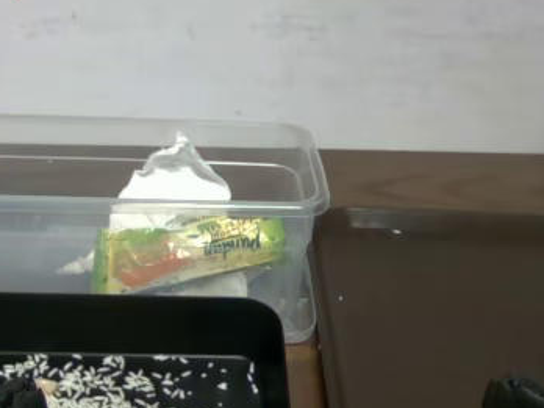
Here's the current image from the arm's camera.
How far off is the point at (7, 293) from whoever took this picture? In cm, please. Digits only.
29.9
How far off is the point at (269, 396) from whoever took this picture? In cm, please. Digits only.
29.3
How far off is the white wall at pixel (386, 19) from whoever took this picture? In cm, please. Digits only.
56.5
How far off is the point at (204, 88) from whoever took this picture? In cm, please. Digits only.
58.3
